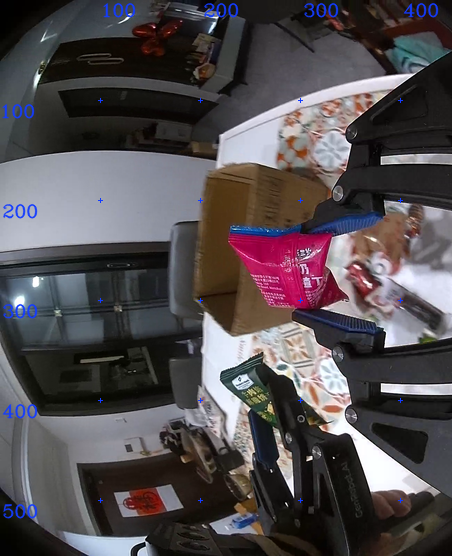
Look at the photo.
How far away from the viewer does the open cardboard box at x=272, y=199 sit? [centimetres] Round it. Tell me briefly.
24 cm from the camera.
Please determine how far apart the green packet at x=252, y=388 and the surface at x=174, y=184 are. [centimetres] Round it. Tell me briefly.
Just about 138 cm.
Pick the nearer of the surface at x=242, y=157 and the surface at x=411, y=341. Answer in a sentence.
That's the surface at x=411, y=341.
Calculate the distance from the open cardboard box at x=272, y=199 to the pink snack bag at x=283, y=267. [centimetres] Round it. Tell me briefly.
roughly 17 cm
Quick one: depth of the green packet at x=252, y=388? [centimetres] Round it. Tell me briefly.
Estimated at 13 cm.
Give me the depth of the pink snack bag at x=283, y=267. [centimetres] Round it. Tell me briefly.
About 10 cm from the camera.
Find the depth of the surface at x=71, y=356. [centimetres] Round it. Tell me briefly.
Somewhere near 252 cm.
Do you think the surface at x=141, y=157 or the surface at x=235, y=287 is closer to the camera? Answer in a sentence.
It's the surface at x=235, y=287.
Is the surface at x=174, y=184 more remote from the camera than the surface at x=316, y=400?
Yes.
